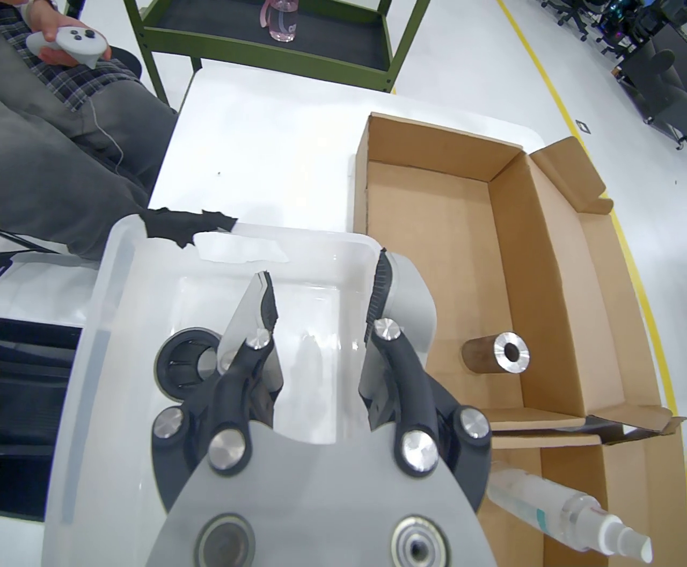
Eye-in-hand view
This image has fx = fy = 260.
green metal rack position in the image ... <300, 60>
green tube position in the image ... can't see any green tube
